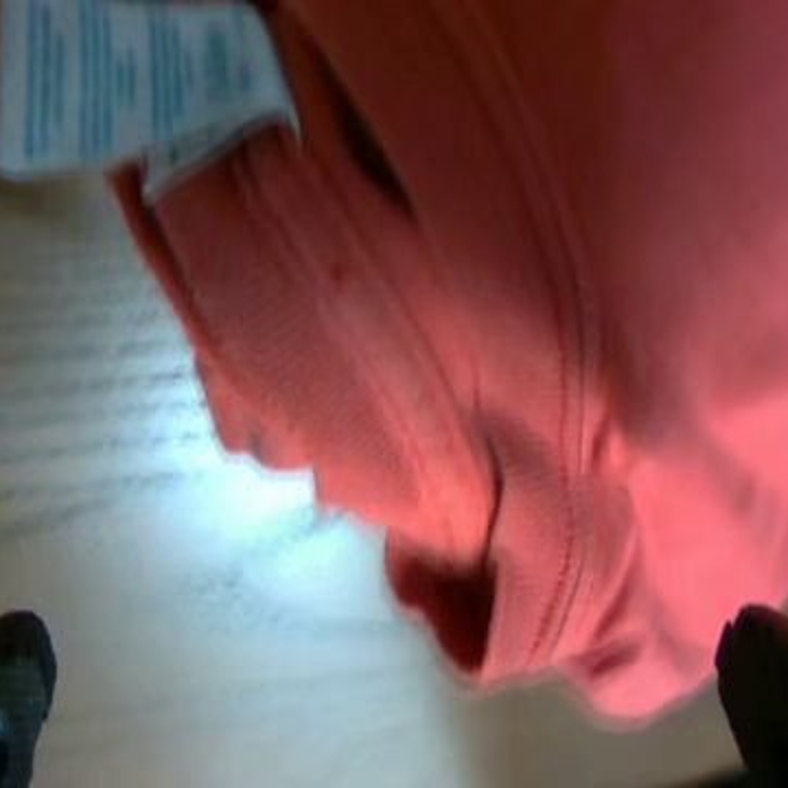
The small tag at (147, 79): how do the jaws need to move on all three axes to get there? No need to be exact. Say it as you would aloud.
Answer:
Left by three centimetres, up by seven centimetres, forward by four centimetres
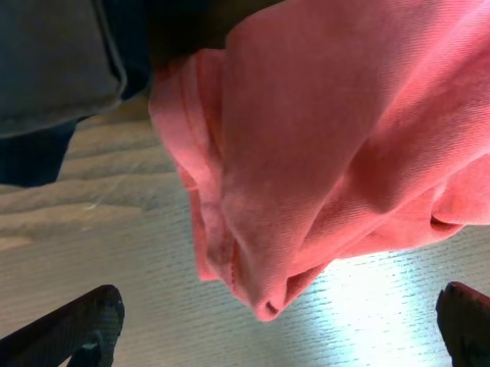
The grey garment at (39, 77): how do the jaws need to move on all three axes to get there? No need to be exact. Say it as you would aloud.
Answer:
Left by four centimetres, up by six centimetres, back by two centimetres
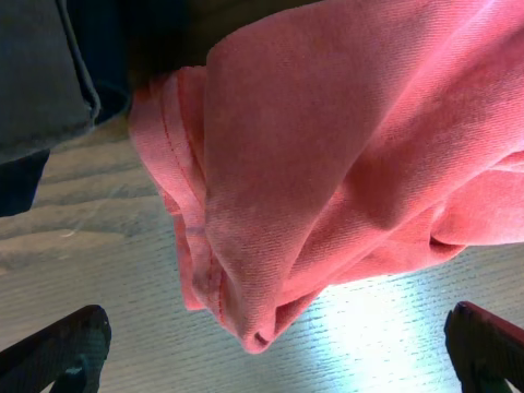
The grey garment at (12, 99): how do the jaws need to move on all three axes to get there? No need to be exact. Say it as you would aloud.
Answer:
Left by four centimetres, up by six centimetres, back by one centimetre
